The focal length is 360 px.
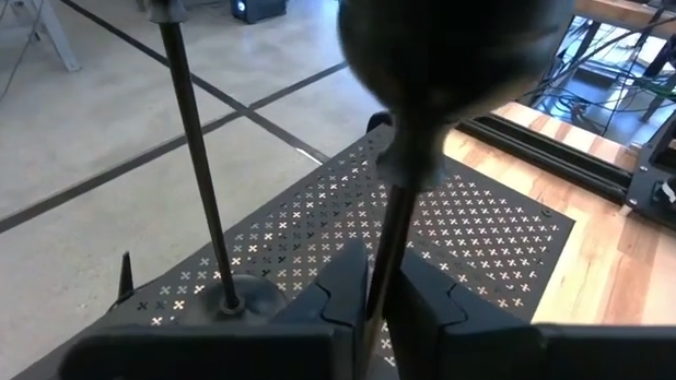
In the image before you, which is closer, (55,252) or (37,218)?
(55,252)

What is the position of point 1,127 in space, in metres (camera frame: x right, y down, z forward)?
(-1.912, -0.357, 2.026)

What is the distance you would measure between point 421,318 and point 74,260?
173.4 centimetres

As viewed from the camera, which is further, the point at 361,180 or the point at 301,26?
the point at 301,26

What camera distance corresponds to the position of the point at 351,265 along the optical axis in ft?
0.275

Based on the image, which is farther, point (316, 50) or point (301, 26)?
point (301, 26)

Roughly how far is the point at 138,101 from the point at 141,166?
2.281 ft

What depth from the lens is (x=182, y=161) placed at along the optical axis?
1896mm

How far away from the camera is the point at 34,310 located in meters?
1.242

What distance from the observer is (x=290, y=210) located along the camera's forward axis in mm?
487

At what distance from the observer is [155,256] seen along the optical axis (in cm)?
144.5

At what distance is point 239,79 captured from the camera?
2.543 meters

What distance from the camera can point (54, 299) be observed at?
127.8 cm

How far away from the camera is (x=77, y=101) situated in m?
2.267

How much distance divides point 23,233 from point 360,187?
1679mm

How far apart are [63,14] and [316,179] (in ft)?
13.089

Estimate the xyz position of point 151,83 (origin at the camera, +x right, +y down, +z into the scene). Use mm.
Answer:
(-1293, -739, 2465)
